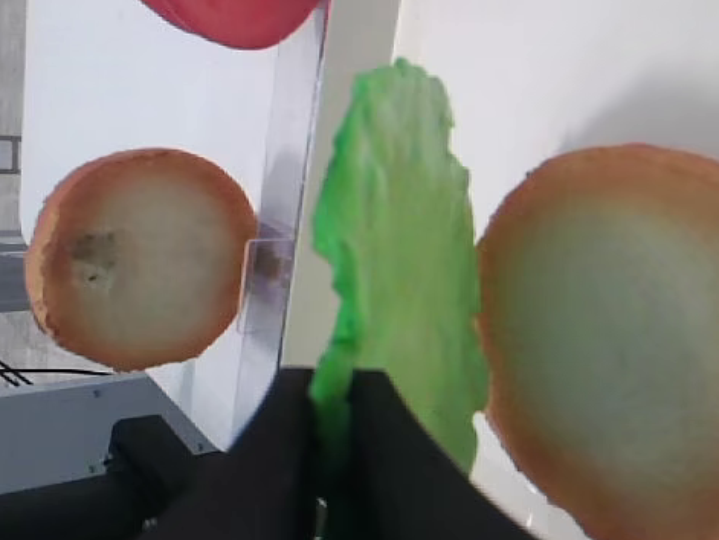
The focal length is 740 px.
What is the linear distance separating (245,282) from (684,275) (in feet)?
0.618

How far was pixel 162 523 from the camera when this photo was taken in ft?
0.246

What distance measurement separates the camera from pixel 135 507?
0.431m

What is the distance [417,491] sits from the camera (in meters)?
0.081

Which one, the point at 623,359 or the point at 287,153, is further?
the point at 287,153

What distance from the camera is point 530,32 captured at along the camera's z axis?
8.64 inches

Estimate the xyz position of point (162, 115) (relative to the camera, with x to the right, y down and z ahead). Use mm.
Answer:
(-114, -90, 426)

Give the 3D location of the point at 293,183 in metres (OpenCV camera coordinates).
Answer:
(-0.026, -0.034, 0.289)

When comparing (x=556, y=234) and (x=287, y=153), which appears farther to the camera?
(x=287, y=153)

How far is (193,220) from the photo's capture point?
30.5 cm

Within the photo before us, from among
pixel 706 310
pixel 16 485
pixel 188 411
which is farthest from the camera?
pixel 16 485

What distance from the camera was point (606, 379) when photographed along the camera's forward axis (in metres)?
0.183

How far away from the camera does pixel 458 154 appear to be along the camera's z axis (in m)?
0.244

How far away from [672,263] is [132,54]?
378 millimetres

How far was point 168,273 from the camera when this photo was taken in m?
0.303

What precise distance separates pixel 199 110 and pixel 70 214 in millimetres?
135

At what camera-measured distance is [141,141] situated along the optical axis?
45.1 cm

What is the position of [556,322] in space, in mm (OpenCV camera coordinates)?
(50, 13, 193)

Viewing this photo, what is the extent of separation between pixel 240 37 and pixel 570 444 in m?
0.170

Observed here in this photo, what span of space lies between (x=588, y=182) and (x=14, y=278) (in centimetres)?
115.9

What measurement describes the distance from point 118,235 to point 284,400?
0.204 meters

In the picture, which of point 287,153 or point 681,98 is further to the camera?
point 287,153

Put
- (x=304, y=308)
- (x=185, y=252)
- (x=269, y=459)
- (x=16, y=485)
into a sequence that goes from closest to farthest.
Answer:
(x=269, y=459)
(x=304, y=308)
(x=185, y=252)
(x=16, y=485)
